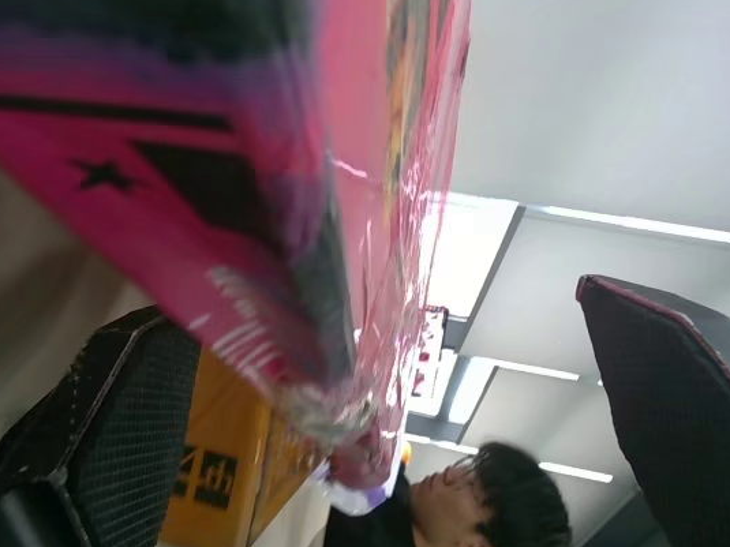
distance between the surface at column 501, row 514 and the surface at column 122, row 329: 94.9 cm.
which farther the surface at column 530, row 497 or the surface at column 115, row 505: The surface at column 530, row 497.
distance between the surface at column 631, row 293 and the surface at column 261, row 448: 8.7 cm.
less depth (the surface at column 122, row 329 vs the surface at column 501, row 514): The surface at column 122, row 329.
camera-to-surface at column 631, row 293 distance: 8.6 cm.
